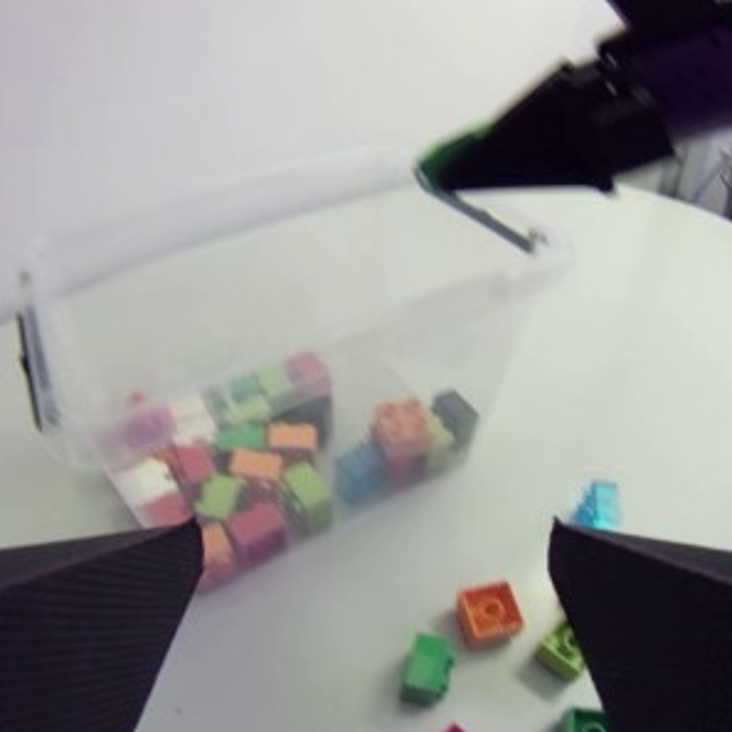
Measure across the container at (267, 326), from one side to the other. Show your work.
Actual span ≈ 22.5 cm
Edges: (253, 181), (355, 506)
Span in the image = √((355 − 253)² + (506 − 181)²) = 341 px
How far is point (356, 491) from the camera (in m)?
0.35
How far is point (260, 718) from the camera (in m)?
0.27
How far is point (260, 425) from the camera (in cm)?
25.0
